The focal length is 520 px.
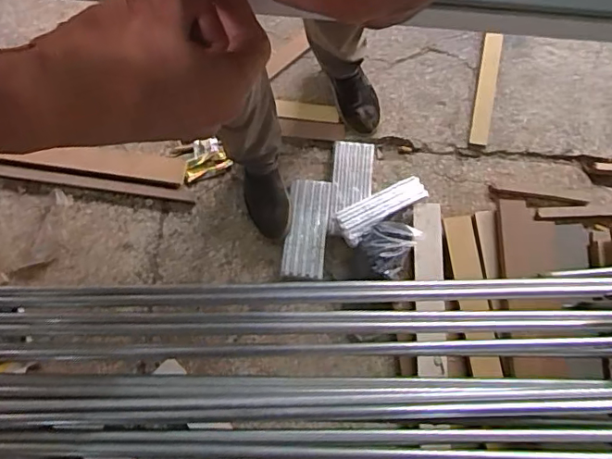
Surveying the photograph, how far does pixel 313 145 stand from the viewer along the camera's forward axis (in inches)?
49.72

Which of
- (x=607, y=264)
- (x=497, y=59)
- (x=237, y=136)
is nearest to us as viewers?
(x=237, y=136)

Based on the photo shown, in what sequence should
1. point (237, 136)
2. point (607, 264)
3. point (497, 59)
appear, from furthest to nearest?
point (497, 59) → point (607, 264) → point (237, 136)

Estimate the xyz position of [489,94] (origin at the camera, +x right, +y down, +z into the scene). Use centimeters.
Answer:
(45.5, -33.4, 129.2)

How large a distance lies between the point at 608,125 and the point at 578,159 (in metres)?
0.126

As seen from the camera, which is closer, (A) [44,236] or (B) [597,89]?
(A) [44,236]

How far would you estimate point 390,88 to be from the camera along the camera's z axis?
129.9 centimetres

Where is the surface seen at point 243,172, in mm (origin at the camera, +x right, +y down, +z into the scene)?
(-149, -135, 1234)

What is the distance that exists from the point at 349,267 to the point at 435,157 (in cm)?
34.2

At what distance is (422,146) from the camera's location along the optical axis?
1.266 metres

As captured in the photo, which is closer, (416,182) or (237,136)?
(237,136)

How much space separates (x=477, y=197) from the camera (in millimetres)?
1230

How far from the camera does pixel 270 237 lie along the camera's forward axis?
1.164 metres

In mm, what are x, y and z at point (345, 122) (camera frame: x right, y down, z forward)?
(96, -258, 1258)

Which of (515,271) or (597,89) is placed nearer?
(515,271)

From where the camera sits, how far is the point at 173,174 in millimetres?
1243

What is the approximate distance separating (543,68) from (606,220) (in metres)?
0.427

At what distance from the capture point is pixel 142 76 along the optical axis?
0.227 meters

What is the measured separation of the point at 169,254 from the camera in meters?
1.196

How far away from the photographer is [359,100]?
1230mm

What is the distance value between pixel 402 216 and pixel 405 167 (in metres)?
0.135

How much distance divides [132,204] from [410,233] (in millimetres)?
646

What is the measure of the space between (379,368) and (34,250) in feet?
2.689
